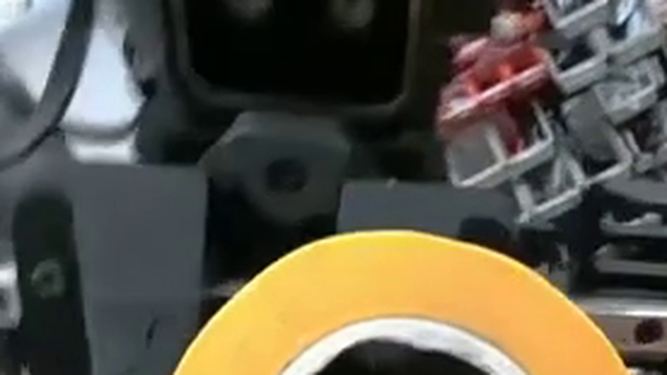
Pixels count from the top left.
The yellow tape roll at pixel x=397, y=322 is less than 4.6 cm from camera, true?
no
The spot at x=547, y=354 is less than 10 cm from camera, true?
yes
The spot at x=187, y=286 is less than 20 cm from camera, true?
yes
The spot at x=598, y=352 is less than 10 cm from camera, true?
yes
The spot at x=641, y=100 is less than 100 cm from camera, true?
no
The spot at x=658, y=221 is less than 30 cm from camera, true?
yes
